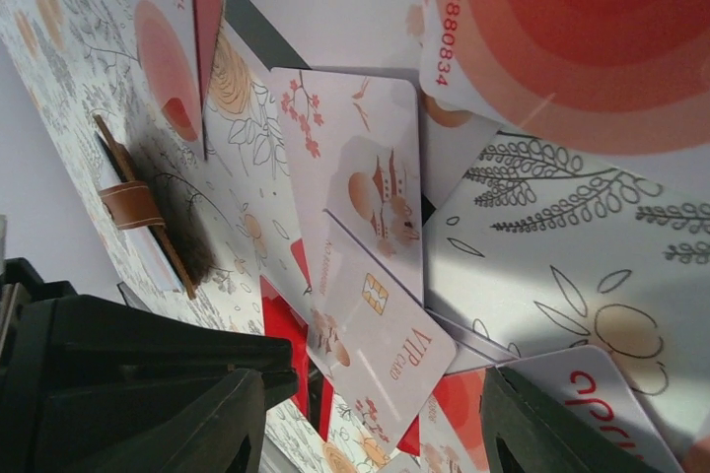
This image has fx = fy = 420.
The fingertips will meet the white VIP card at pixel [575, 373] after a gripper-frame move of 3.8cm right, 1.4cm up and 0.9cm back.
